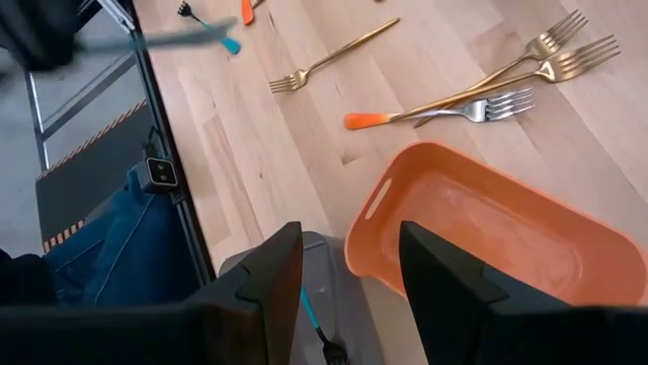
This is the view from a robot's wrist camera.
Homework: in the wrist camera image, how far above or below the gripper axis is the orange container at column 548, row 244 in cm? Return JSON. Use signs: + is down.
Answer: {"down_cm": 11.1}
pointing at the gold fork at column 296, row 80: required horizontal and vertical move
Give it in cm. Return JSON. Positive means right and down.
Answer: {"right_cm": -4.7, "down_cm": -2.6}
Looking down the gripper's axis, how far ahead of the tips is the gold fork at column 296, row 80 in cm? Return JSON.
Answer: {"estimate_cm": 37.8}
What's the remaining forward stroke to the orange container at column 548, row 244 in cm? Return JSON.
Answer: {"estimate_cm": 17.7}
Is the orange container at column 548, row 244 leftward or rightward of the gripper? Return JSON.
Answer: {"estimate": "right"}
